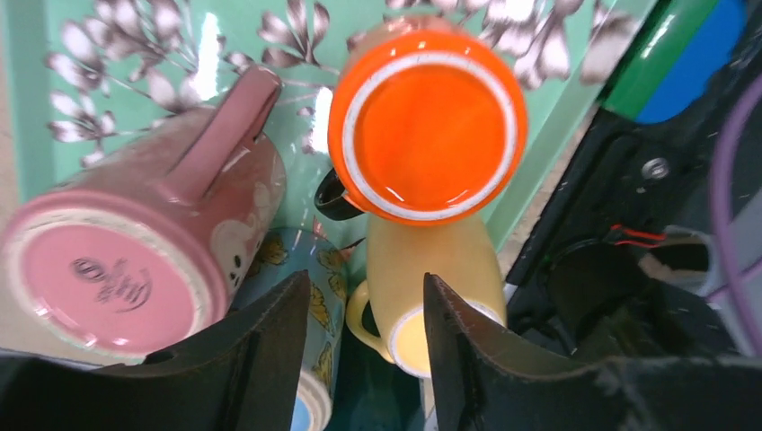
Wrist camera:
### After a quarter turn counterclockwise, is the pink mug at pixel 130,246 below or above the orange mug at pixel 427,120?
Below

### A mislabeled point sits on the pale mug at pixel 448,250 although it was supposed to mark the pink mug at pixel 130,246. Is the mistake an offset to the left or right?
Right

### Sharing only one half of the picture, left or right, which half would mostly leave out the tray at pixel 119,60?
Right

